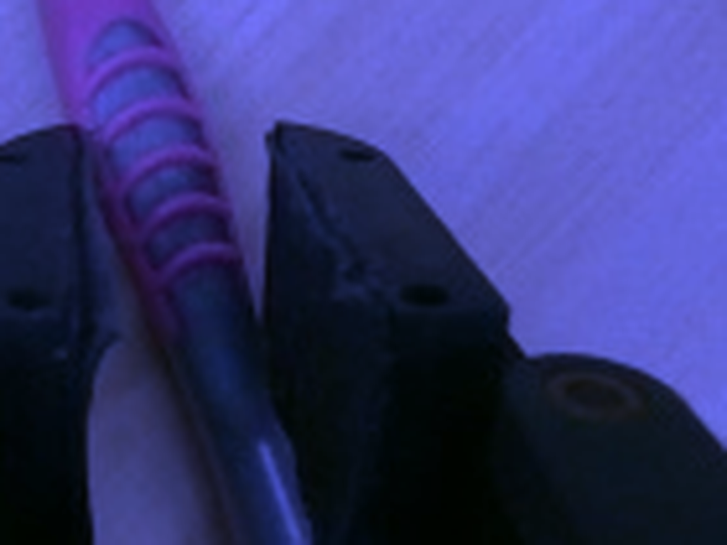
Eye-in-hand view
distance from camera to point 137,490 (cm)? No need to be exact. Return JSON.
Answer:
{"estimate_cm": 12}
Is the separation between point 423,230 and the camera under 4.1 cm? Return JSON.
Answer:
{"estimate": false}
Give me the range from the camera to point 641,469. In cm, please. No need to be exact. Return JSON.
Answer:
{"estimate_cm": 7}
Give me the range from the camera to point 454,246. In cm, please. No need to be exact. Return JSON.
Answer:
{"estimate_cm": 8}
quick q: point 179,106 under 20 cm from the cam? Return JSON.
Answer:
{"estimate": true}
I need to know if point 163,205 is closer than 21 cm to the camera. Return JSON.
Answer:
{"estimate": true}
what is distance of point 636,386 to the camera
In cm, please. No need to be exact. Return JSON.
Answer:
{"estimate_cm": 7}
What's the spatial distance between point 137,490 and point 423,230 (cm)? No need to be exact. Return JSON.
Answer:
{"estimate_cm": 5}
